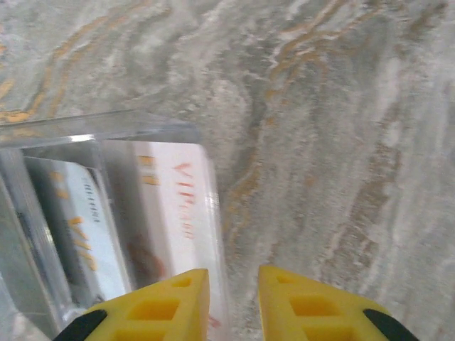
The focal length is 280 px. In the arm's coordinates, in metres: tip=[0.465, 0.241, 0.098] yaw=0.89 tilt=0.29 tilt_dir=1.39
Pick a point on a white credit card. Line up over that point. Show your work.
White credit card: pixel (81, 230)
Spot straight below the gripper: (197, 193)
Offset right in the image: about -0.053 m
Offset up in the image: about 0.006 m (measured parallel to the ground, though from here the point appears below the landing spot)
Image right, in the arm's axes = (cos(yaw), sin(yaw)) = (cos(0.89), sin(0.89)) = (0.629, 0.777)
Image up, in the arm's axes = (-sin(yaw), cos(yaw)) = (-0.777, 0.629)
Move = offset right * image right + offset up * image up = -0.053 * (0.629, 0.777) + 0.006 * (-0.777, 0.629) = (-0.038, -0.037) m
New position = tip + move = (0.465, 0.241) + (-0.038, -0.037) = (0.427, 0.204) m
Distance to move = sqrt((-0.038)^2 + (-0.037)^2) = 0.053 m
Lined up before moving (within 0.02 m)? 0.053 >= 0.02, so no
